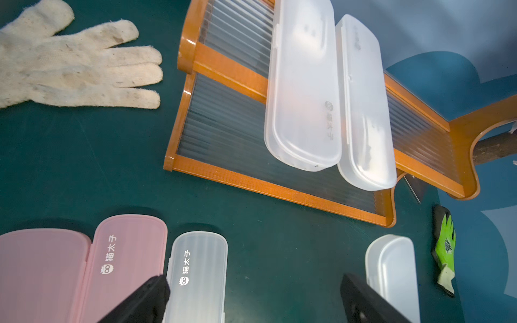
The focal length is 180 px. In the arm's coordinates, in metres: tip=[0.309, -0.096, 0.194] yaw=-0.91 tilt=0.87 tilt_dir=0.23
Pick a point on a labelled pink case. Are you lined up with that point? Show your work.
Labelled pink case: pixel (44, 256)
Going straight down, the gripper lands at: (199, 252)
Error right in the picture ~ -0.153 m
Error up in the picture ~ 0.002 m
Picture right, in the arm's axes = (cos(yaw), sin(yaw)) = (cos(-0.91), sin(-0.91)) = (0.614, -0.790)
Picture up, in the arm's axes = (-sin(yaw), cos(yaw)) = (0.790, 0.614)
Move = error right * picture right + error up * picture up = -0.153 * (0.614, -0.790) + 0.002 * (0.790, 0.614) = (-0.092, 0.122) m
Goal = tip + move = (0.309, -0.096) + (-0.092, 0.122) = (0.217, 0.026) m
Length of the move = sqrt((-0.092)**2 + 0.122**2) = 0.153 m
Lined up (within 0.02 m)? 0.153 >= 0.02, so no
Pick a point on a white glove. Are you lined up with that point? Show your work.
White glove: pixel (62, 71)
Going straight down, the gripper lands at: (199, 252)
Error right in the picture ~ -0.180 m
Error up in the picture ~ 0.200 m
Picture right, in the arm's axes = (cos(yaw), sin(yaw)) = (cos(-0.91), sin(-0.91)) = (0.614, -0.790)
Picture up, in the arm's axes = (-sin(yaw), cos(yaw)) = (0.790, 0.614)
Move = error right * picture right + error up * picture up = -0.180 * (0.614, -0.790) + 0.200 * (0.790, 0.614) = (0.047, 0.265) m
Goal = tip + move = (0.309, -0.096) + (0.047, 0.265) = (0.356, 0.169) m
Length of the move = sqrt(0.047**2 + 0.265**2) = 0.269 m
Lined up (within 0.02 m)? 0.269 >= 0.02, so no
